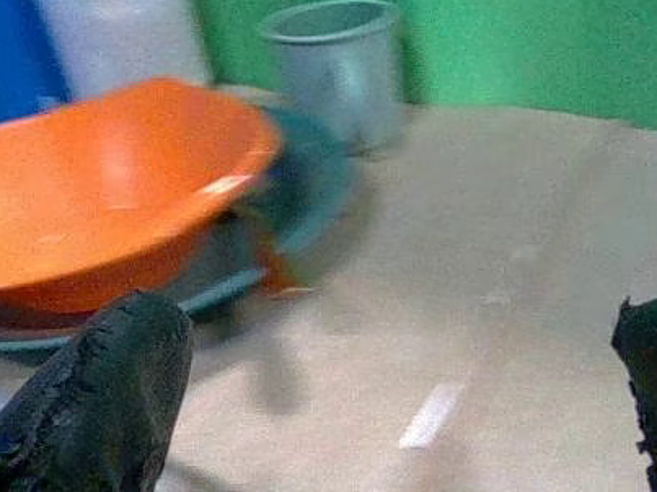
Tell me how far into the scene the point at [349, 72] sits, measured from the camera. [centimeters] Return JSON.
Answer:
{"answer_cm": 39.6}
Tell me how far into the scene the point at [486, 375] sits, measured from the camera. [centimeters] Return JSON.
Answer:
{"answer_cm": 25.0}
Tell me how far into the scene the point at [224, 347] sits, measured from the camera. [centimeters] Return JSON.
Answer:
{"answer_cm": 28.1}
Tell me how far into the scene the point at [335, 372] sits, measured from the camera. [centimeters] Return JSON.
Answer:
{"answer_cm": 26.2}
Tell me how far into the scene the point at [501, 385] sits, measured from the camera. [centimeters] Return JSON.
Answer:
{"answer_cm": 24.5}
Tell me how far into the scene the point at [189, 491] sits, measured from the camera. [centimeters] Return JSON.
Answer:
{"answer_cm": 22.4}
